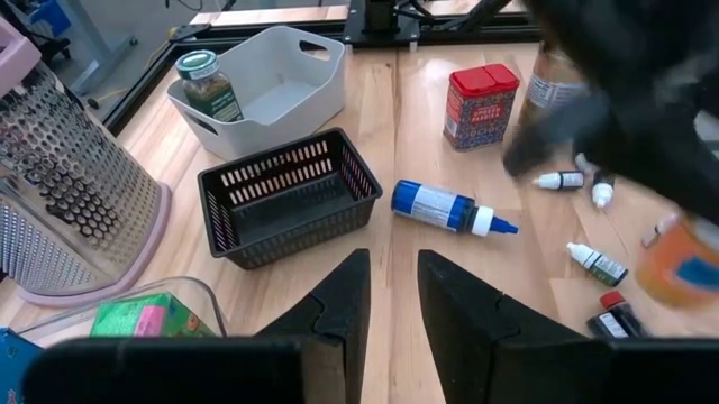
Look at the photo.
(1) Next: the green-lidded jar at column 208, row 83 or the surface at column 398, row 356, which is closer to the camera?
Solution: surface at column 398, row 356
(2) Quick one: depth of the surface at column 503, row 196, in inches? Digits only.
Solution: 15.2
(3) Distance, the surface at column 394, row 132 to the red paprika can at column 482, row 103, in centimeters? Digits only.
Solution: 11.8
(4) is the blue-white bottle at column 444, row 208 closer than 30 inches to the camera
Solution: Yes.
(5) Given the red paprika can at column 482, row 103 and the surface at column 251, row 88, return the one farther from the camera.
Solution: surface at column 251, row 88
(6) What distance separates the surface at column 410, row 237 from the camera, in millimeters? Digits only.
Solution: 360
